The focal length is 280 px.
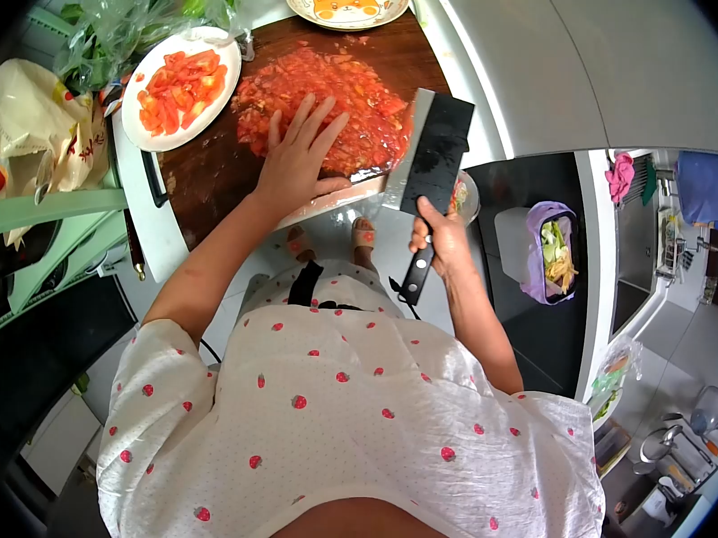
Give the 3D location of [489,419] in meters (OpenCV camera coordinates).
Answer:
(0.097, 0.113, 0.167)

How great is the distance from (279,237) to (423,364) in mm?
995

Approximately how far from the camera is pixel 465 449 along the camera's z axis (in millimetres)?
137

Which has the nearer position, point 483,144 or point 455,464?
point 455,464

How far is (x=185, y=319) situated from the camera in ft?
0.809

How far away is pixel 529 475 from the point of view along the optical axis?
0.394ft

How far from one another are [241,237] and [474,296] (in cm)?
29.1

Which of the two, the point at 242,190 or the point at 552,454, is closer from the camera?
the point at 552,454

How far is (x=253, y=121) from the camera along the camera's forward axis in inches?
11.91

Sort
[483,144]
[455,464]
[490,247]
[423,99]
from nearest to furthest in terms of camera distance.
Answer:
[455,464], [423,99], [483,144], [490,247]

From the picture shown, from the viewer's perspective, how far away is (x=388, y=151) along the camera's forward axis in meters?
0.345

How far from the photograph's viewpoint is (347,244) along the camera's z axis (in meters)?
1.155

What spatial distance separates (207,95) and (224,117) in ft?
0.141

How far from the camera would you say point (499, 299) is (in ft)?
3.888

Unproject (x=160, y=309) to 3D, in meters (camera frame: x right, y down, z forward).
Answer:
(-0.204, 0.042, 0.229)

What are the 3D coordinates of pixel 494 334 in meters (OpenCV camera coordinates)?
(0.174, 0.084, 0.318)

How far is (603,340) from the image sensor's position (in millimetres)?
576

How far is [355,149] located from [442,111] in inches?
5.43

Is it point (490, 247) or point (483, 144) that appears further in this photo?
point (490, 247)

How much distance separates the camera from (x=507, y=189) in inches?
40.78

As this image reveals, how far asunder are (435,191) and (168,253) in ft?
1.361

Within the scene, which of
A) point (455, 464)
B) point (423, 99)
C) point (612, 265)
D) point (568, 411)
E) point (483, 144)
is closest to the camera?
point (455, 464)

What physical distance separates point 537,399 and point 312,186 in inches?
14.03
